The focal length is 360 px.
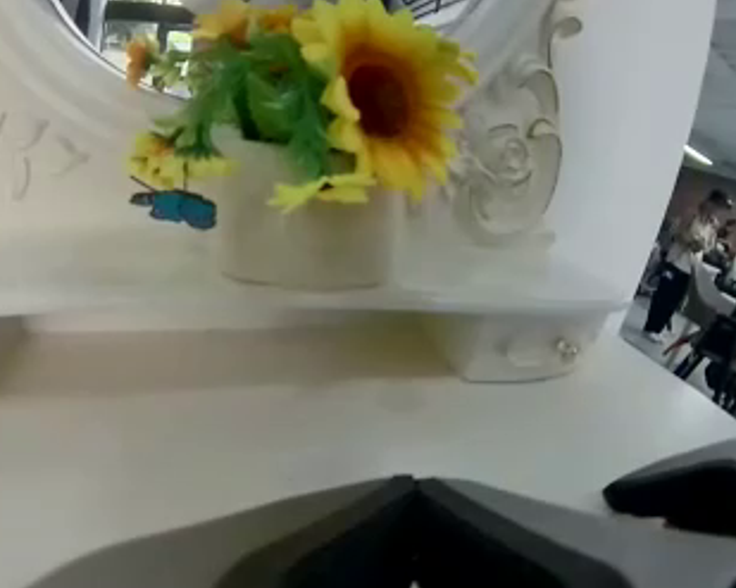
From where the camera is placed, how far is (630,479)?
170 mm

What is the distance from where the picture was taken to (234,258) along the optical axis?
0.649ft

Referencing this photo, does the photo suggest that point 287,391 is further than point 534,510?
Yes

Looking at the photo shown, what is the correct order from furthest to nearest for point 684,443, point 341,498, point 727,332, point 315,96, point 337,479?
point 727,332 → point 684,443 → point 337,479 → point 315,96 → point 341,498

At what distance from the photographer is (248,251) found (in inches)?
7.66

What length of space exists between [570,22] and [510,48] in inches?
3.39

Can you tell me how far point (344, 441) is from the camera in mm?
224

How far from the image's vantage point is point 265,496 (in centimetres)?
17.9

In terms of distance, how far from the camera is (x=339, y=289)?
0.705 feet

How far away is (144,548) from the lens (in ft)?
0.194

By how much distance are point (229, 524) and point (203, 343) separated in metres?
0.250

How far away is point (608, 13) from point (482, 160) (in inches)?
10.08

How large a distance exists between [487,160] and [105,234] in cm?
33.1

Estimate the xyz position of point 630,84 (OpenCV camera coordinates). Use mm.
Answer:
(329, -277, 352)

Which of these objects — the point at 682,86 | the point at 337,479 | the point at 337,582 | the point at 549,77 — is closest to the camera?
the point at 337,582

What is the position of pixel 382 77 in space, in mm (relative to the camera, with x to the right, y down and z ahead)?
(5, -104, 157)

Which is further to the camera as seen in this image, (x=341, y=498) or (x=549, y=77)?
(x=549, y=77)

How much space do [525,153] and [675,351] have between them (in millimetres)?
2233

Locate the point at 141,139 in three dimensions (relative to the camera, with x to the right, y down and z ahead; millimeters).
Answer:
(-111, -75, 157)

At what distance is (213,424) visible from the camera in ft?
0.722

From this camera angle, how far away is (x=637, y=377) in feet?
1.107

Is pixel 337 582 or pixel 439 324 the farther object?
pixel 439 324

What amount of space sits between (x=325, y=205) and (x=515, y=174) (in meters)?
0.223
